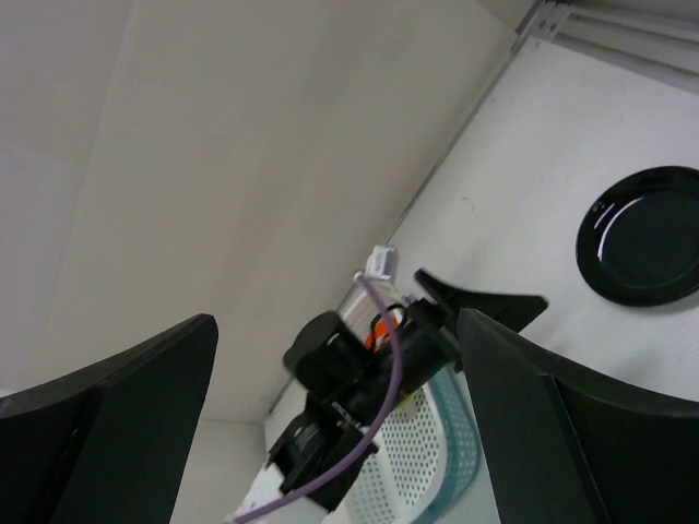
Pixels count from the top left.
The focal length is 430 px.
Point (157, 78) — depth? 0.650 m
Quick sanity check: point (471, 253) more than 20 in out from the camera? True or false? True
